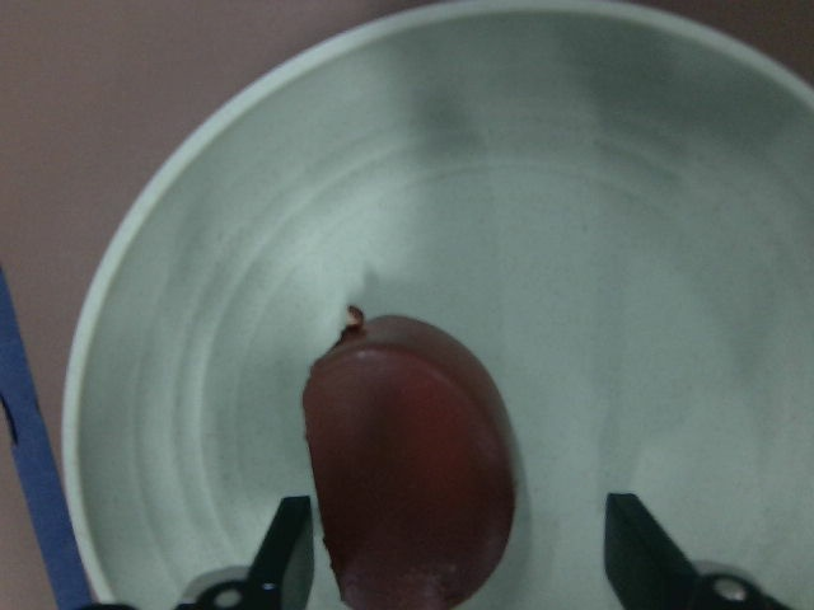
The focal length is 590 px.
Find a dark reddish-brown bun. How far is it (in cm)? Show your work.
Location: (412, 458)
Edges: (310, 463), (512, 449)
Apparent size = sqrt((512 - 310)**2 + (463 - 449)**2) = 202 px
Real size ~ 4.1 cm
Distance from the camera = focal length * real size / apparent size = 590 * 4.1 / 202 = 12.0 cm
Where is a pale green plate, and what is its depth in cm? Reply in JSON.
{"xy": [572, 192], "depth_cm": 13.9}
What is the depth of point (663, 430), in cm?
15.3
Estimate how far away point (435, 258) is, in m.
0.141
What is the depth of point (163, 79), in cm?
13.4
